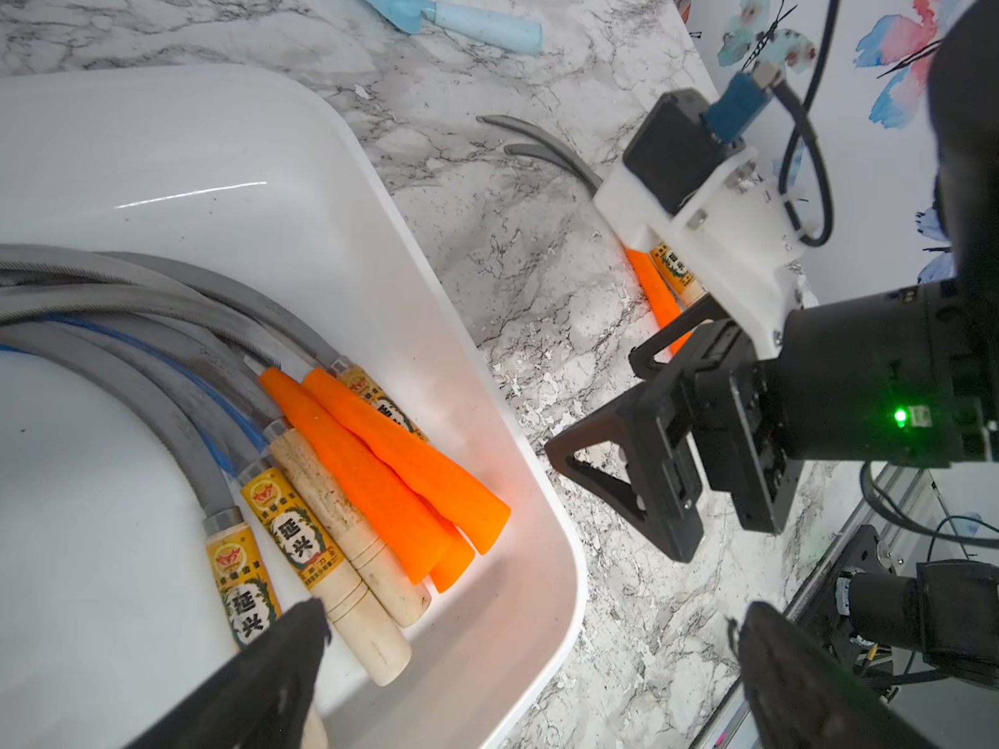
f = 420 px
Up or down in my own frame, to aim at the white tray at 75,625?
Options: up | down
down
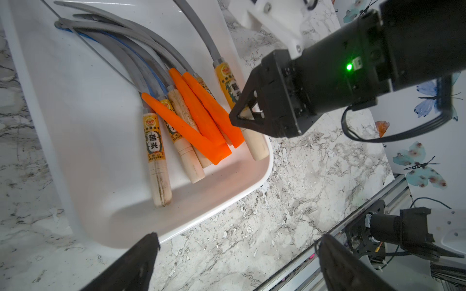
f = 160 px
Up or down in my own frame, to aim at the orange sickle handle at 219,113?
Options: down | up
up
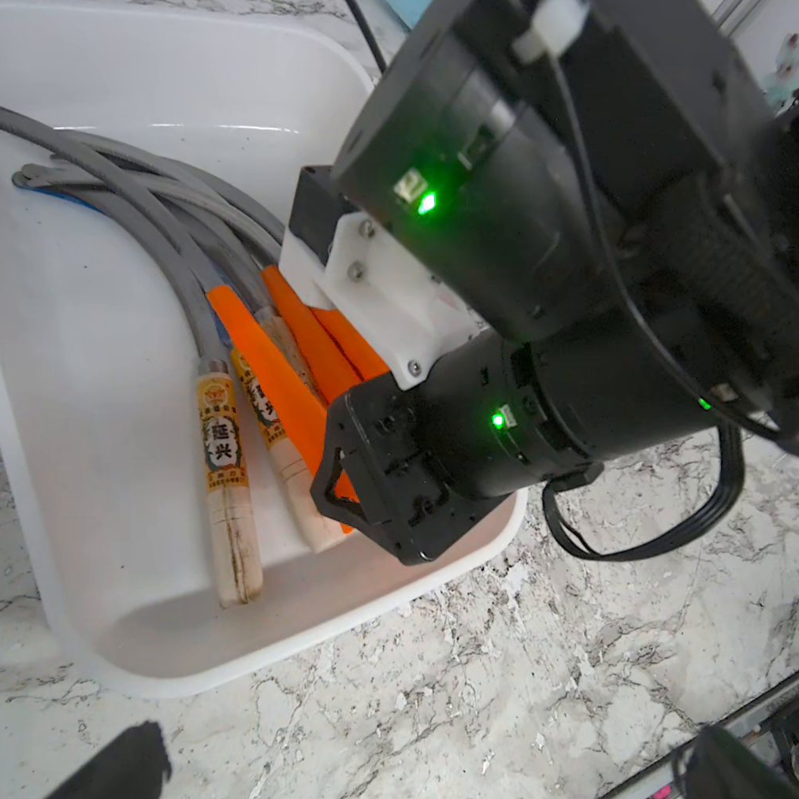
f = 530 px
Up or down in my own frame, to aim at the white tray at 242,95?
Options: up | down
up
